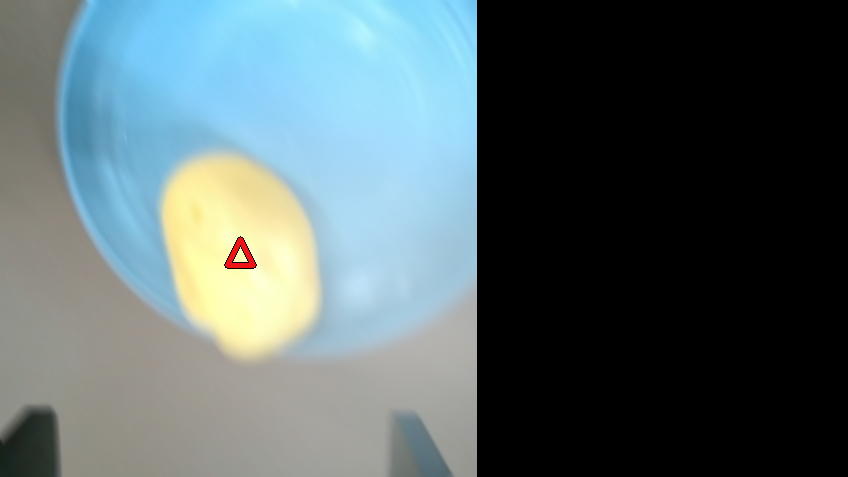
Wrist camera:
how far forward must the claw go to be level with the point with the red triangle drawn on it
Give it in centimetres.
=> 6.9 cm
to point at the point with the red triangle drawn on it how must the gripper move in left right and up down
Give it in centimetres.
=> 0.1 cm right / 3.9 cm up
